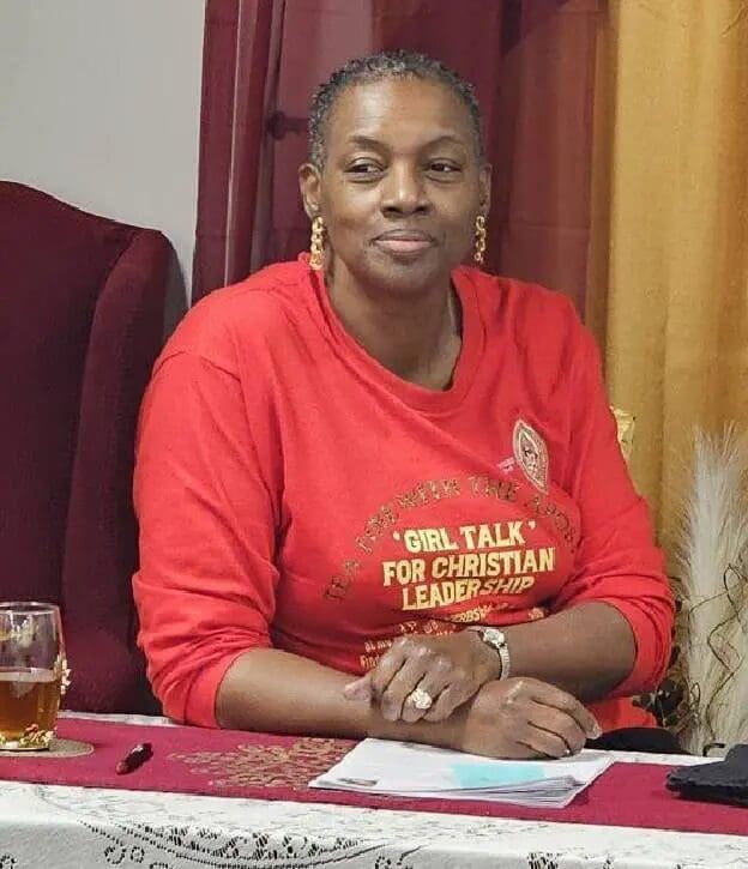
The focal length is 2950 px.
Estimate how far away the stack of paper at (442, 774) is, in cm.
221.9
